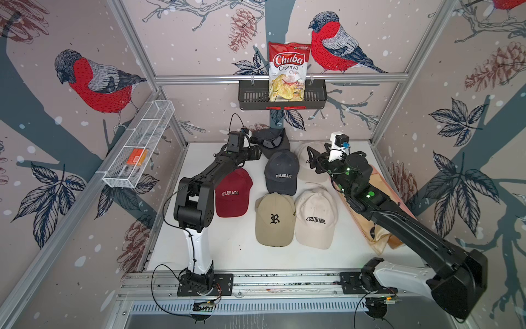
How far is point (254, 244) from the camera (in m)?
0.848
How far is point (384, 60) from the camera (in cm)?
91.3
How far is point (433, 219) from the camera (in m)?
0.838
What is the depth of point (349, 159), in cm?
53.8
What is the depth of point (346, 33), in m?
0.835
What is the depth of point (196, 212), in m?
0.532
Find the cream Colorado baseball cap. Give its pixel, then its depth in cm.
(317, 213), 86.2 cm
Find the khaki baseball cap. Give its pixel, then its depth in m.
(275, 212), 0.858 m
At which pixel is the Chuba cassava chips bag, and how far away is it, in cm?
(288, 62), 86.2 cm
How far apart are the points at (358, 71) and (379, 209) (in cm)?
73.3
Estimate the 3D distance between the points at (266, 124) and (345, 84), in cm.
47.6
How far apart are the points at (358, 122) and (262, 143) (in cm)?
59.2
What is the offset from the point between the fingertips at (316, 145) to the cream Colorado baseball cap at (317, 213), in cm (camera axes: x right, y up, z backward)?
3.7, -28.3, -14.3
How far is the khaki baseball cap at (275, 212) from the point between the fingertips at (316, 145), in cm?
34.5
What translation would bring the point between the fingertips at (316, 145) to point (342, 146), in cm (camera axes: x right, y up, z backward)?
4.3, -1.1, 13.8
